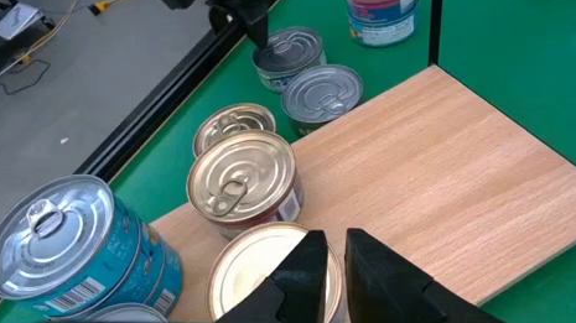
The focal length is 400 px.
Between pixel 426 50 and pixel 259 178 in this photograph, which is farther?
pixel 426 50

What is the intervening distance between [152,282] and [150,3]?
2.545 m

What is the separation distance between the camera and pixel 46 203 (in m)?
0.257

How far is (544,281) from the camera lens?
283 millimetres

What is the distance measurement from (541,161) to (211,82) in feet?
1.276

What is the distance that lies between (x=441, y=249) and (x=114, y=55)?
2.286 metres

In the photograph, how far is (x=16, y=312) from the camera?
0.376 m

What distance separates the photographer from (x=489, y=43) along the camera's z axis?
0.448 metres

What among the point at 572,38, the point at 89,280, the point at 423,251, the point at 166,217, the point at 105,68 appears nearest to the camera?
the point at 89,280

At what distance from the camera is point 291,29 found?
49.9cm

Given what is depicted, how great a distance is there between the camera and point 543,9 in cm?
46.1

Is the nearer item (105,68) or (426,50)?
(426,50)

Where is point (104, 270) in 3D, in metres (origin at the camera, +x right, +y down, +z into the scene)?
(-0.105, 0.062, 0.226)

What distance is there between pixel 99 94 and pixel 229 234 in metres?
1.966

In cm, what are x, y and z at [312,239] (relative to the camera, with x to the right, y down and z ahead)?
(0.6, 2.0, 10.0)

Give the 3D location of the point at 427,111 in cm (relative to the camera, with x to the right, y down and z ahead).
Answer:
(12.2, -4.3, 34.9)

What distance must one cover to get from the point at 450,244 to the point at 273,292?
0.234 metres

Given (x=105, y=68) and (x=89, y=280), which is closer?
(x=89, y=280)

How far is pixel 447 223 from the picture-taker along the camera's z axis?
28.1cm

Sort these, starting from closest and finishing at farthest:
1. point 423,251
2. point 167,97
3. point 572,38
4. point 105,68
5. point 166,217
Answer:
point 423,251 < point 166,217 < point 572,38 < point 167,97 < point 105,68

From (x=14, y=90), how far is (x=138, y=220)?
8.205 feet

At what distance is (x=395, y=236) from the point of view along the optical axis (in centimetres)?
28.4

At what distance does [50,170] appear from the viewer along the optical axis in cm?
175.4
